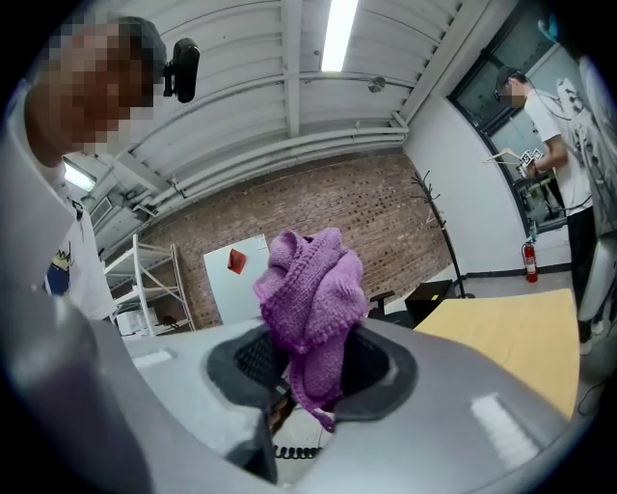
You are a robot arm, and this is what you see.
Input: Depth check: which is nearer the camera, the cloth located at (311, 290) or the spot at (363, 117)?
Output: cloth located at (311, 290)
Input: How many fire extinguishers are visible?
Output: One
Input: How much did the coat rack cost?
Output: Can't tell from the photo
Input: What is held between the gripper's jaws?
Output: A purple knitted item
